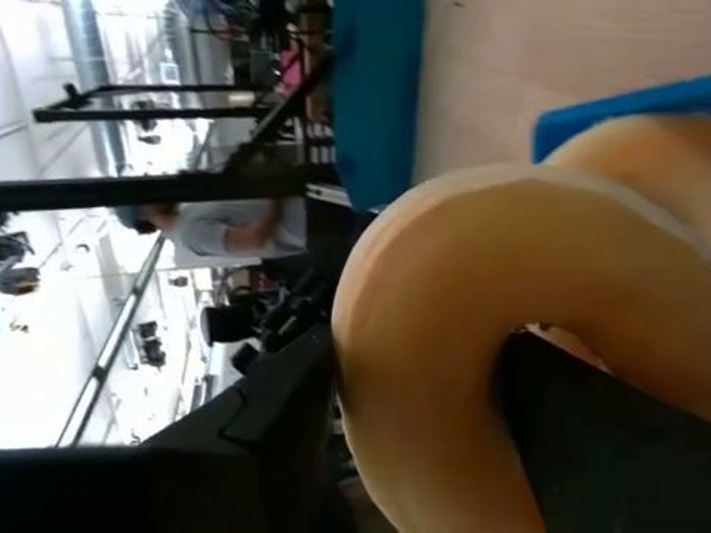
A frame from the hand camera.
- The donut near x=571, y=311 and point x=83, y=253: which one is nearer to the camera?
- The donut near x=571, y=311
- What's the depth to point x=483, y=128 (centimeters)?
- About 36.0 cm
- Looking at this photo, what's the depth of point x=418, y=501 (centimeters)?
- About 9.5 cm
